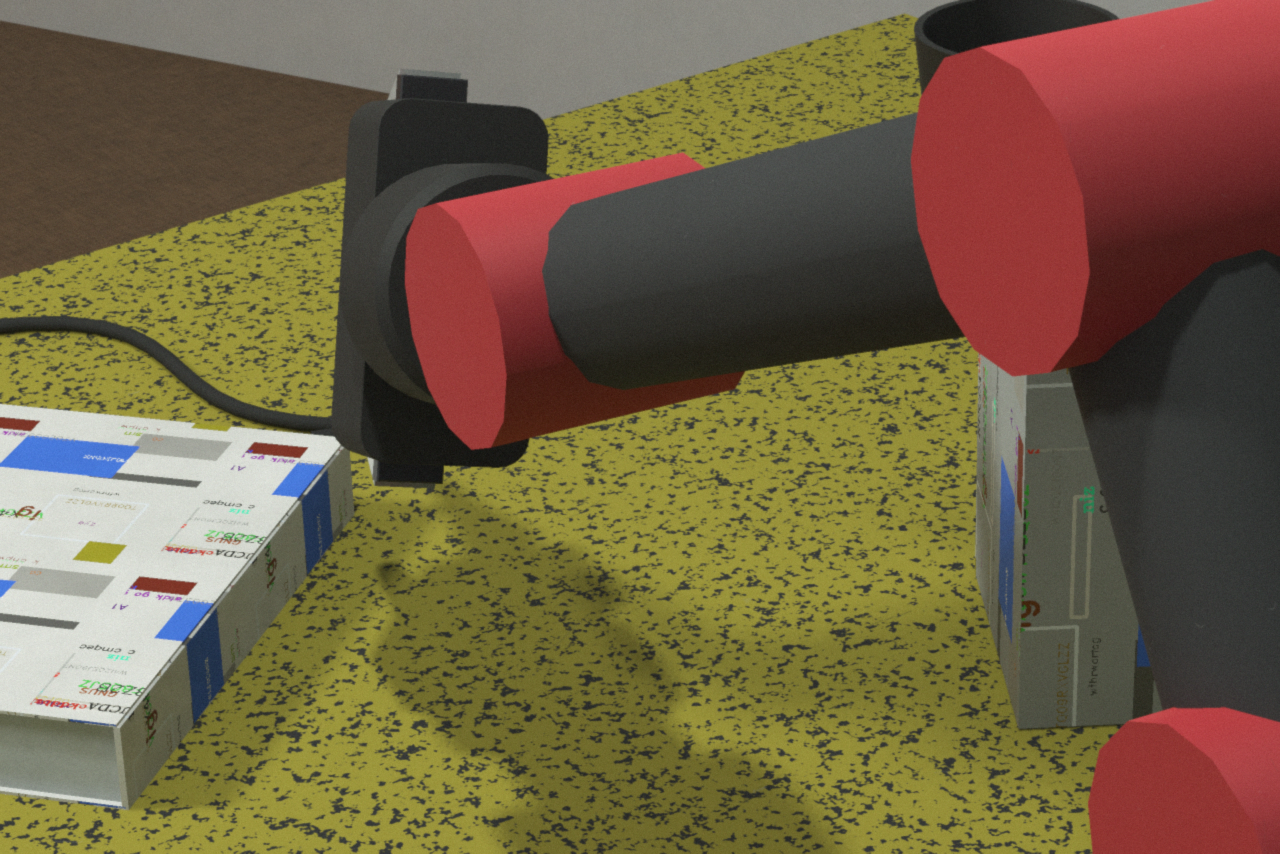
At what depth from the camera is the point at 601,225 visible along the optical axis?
77.5cm

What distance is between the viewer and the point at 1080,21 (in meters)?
1.25

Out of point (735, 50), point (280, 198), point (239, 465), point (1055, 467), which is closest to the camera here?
point (1055, 467)

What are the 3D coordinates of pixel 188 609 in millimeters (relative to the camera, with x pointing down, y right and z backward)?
(54, -133, -994)

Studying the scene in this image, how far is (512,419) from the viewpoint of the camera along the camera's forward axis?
2.625ft

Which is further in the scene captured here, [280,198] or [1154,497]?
[280,198]

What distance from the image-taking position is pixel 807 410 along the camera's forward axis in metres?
1.17

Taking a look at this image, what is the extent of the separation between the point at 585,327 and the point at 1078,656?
0.24 m

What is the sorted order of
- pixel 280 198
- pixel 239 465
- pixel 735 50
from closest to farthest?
pixel 239 465, pixel 280 198, pixel 735 50

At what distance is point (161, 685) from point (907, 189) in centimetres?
37.8

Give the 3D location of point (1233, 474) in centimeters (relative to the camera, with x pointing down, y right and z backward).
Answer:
(0.8, 10.6, -60.1)

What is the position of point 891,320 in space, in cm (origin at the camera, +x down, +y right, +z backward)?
(-2.2, 5.1, -68.3)

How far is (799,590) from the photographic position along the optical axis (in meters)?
1.05

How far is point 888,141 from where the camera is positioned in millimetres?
673

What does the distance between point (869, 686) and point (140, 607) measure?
0.709ft

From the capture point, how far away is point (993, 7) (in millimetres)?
1254

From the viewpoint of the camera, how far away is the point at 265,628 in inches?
40.88

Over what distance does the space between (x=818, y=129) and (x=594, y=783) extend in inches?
20.54

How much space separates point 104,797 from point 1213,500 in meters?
0.44

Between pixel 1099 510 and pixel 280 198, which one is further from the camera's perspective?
pixel 280 198

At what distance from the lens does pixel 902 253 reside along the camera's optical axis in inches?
26.05

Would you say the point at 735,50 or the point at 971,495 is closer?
the point at 971,495

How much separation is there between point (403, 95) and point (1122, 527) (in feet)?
1.31
